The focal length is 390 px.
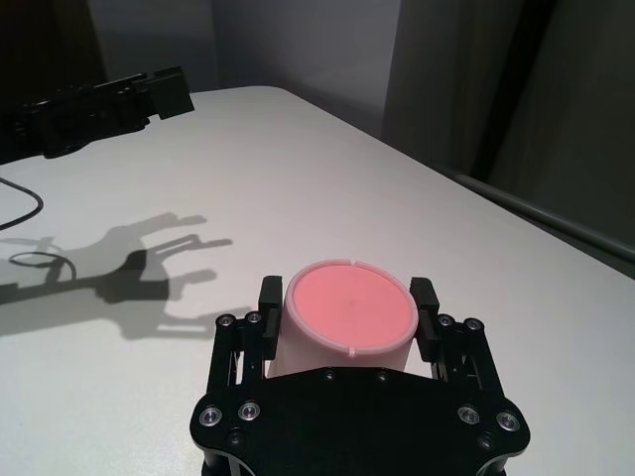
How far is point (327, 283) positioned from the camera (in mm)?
163

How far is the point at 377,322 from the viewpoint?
14.8 centimetres

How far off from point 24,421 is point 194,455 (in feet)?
0.30

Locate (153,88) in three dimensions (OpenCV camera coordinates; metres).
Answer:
(-0.079, -0.073, 0.185)

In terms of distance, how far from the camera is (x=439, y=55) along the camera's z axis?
24.50 inches

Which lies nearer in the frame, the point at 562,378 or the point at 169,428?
the point at 169,428

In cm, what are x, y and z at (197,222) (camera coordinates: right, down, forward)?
(-11.0, -1.8, 35.4)

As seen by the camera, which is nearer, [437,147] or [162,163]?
[162,163]

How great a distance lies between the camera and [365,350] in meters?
0.14

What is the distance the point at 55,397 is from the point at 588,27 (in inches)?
34.42

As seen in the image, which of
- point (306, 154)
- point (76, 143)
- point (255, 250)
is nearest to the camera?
point (76, 143)

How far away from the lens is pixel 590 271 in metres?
0.33

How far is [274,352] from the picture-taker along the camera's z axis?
146mm

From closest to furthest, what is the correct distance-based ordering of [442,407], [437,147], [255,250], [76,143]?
[442,407], [76,143], [255,250], [437,147]

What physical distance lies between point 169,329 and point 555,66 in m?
0.81

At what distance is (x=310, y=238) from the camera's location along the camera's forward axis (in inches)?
13.61

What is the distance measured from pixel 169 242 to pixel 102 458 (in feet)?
0.57

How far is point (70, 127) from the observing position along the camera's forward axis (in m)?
0.19

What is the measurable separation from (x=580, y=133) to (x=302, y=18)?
54.7cm

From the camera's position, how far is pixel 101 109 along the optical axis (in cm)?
18.4

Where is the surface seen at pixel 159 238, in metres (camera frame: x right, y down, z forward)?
(-0.136, -0.003, 0.331)

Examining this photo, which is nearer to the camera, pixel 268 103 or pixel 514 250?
pixel 514 250

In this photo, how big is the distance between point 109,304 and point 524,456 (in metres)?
0.27
